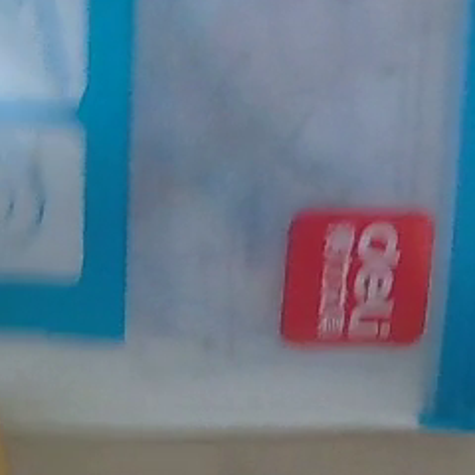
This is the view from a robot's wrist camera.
Can you estimate how wide the red label at <357, 278> actually is? Tell me briefly. -> 0.019 m, roughly.
